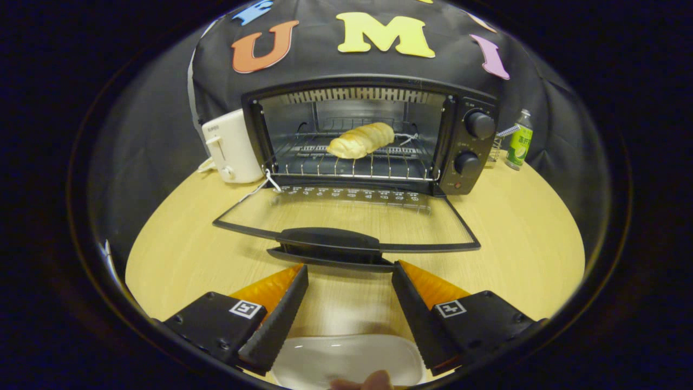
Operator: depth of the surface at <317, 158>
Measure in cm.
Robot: Roughly 29.2cm from the viewpoint.
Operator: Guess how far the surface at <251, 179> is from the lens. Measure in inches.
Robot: 12.0in or so.
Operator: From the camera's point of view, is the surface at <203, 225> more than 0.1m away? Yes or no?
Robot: Yes.
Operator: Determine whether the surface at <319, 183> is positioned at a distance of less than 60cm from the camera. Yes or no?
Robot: Yes.
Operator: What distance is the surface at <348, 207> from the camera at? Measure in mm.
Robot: I'd say 257mm.
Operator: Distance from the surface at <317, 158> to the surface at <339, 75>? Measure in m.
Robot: I get 0.171m.
